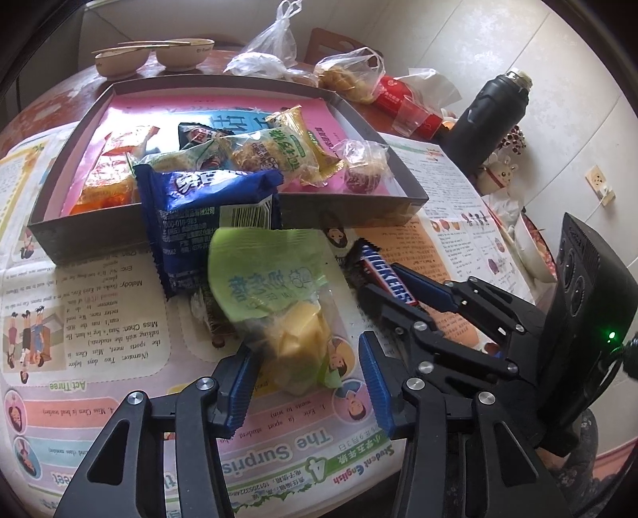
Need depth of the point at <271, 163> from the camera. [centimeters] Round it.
Estimated at 15 centimeters.
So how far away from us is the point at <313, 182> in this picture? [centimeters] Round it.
Approximately 17 centimeters.
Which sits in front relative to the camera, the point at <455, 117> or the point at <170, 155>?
the point at <170, 155>
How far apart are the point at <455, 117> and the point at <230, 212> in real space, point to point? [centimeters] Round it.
Looks like 81 centimeters.
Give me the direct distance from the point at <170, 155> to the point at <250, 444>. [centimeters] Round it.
approx 15 centimeters
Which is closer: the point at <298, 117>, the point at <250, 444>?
The point at <250, 444>, by the look of it.
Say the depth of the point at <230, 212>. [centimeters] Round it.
Roughly 10 centimeters.
